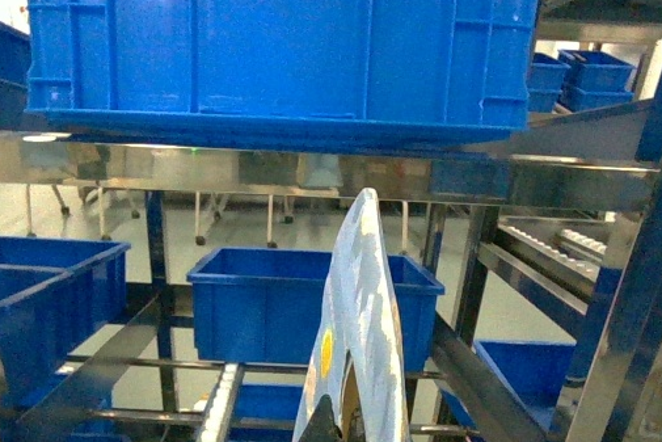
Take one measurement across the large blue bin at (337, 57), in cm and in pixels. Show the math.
Actual size: about 37.9 cm
Edges: (33, 57), (528, 57)
Size in pixels = 528 - 33 = 495 px
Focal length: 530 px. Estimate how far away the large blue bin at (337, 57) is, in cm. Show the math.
Distance from the camera = focal length * actual size / size in pixels = 530 * 37.9 / 495 = 40.6 cm
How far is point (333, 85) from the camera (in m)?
0.40
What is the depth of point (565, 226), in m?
1.27
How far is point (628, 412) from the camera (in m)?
0.57
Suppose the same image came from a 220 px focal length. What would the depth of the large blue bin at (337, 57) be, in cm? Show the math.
Distance from the camera = focal length * actual size / size in pixels = 220 * 37.9 / 495 = 16.8 cm
